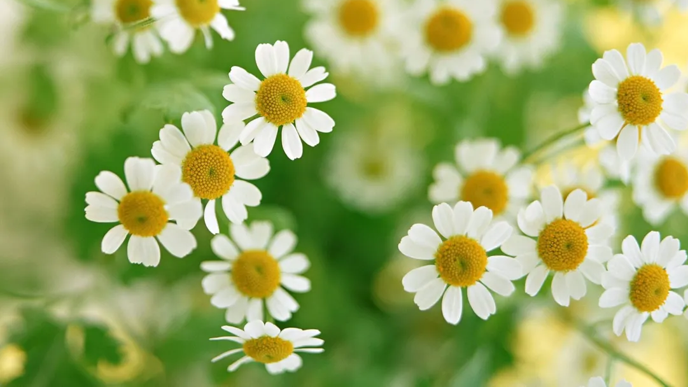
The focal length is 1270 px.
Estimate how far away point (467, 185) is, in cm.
22.8
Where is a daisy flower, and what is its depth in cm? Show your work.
Pixel: (212, 165)
Opposite edges: (172, 124), (249, 205)
Size in the image = √((249 - 172)² + (205 - 124)²) = 112 px
Physical size ≈ 1.8 cm
Distance from the camera = focal length × physical size / size in the image = 1270 × 1.8 / 112 = 20.4 cm
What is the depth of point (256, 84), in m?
0.198
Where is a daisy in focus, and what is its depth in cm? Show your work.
Pixel: (459, 261)
Opposite edges: (449, 205), (480, 318)
Size in the image = √((480 - 449)² + (318 - 205)²) = 117 px
Physical size ≈ 1.9 cm
Distance from the camera = focal length × physical size / size in the image = 1270 × 1.9 / 117 = 20.6 cm
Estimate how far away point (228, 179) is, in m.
0.200
